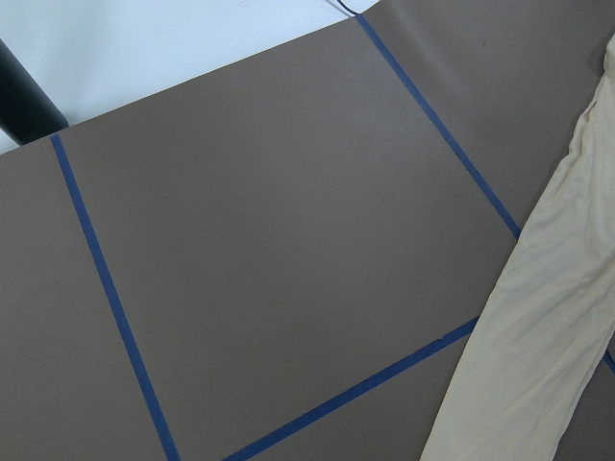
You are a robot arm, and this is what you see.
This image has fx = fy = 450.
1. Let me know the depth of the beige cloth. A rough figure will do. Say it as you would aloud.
forty-four centimetres
